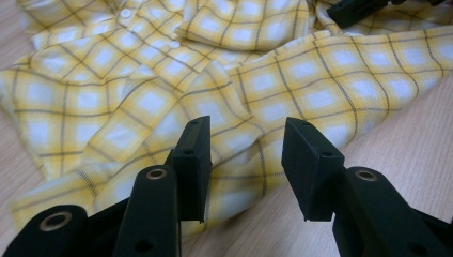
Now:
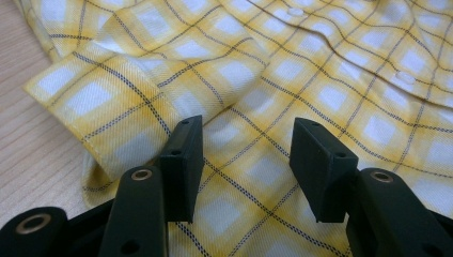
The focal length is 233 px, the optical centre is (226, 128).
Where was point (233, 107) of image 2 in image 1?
hidden
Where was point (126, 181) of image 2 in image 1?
on the gripper
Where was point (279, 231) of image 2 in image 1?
out of view
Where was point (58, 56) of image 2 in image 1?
[47, 171]
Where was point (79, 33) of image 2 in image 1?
[61, 149]
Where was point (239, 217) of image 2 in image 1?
out of view
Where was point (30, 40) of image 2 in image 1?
[25, 153]
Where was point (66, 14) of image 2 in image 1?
[49, 134]
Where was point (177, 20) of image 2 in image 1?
[139, 126]
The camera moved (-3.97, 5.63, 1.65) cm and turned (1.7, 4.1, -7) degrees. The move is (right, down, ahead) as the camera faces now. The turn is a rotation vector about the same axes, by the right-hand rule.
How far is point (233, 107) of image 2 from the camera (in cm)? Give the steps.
Match in image 1: hidden, so can't triangulate
Depth ≈ 12.2 cm
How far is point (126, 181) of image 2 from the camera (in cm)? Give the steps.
Match in image 1: it moves with the camera, so can't triangulate
Depth ≈ 6.4 cm
